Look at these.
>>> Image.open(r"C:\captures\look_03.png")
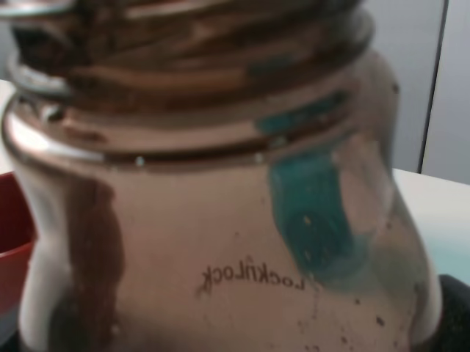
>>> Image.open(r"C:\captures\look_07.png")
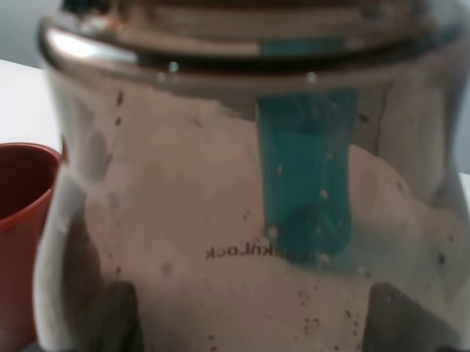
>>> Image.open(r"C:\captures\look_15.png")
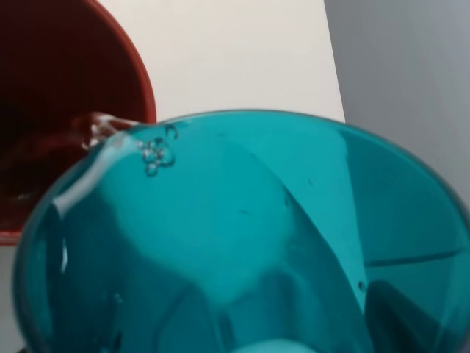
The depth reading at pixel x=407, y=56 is forty-five centimetres.
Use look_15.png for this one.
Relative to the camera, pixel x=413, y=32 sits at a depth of forty-four centimetres.
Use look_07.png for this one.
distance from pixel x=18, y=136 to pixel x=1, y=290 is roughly twenty-two centimetres
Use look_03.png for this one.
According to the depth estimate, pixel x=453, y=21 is forty-four centimetres from the camera.
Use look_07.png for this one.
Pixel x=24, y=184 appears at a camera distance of twenty-five centimetres.
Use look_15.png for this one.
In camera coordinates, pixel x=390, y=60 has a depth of forty-seven centimetres.
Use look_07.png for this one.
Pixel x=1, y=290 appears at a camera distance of twenty centimetres.
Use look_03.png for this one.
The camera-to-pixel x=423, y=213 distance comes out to thirty-six centimetres.
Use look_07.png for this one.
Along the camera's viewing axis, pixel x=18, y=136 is thirty-eight centimetres out.
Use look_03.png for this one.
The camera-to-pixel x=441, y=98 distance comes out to forty-eight centimetres.
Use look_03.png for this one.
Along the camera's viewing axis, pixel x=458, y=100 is forty-seven centimetres out.
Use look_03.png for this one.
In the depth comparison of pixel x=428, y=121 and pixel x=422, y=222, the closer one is pixel x=422, y=222.
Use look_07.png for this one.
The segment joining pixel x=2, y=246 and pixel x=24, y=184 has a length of seven centimetres.
